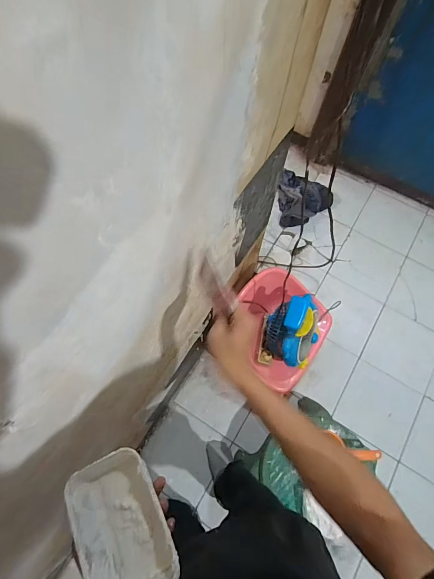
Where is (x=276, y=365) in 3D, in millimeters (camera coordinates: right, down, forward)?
(204, 258, 1092)

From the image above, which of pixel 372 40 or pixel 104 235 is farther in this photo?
pixel 372 40

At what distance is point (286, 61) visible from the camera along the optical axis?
466mm

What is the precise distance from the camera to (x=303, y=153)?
5.471 ft

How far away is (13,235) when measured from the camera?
0.208m

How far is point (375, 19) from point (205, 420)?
5.314ft

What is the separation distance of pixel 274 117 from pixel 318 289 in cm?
104.7

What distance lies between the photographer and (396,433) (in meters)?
1.285

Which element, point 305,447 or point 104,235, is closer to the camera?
point 104,235

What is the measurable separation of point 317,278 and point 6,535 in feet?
4.410

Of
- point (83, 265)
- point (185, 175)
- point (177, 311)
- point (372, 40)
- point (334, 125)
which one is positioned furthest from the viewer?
point (334, 125)

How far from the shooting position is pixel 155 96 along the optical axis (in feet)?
0.849

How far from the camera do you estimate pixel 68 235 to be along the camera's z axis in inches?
10.05

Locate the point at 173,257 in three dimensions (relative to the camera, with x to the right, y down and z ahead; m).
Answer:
(-0.067, -0.050, 0.485)

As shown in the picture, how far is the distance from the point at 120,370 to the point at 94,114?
0.439 metres

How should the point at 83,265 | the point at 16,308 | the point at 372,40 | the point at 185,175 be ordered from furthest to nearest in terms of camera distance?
the point at 372,40 > the point at 185,175 > the point at 83,265 > the point at 16,308

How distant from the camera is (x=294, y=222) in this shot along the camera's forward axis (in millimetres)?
1570

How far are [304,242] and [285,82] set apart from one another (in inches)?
42.07

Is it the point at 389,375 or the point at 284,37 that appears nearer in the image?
the point at 284,37

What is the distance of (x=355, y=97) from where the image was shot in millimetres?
1352

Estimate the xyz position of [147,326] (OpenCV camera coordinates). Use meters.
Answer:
(-0.121, 0.064, 0.552)

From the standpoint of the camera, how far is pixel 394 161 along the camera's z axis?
1.523m

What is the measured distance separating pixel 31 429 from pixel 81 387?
0.079m
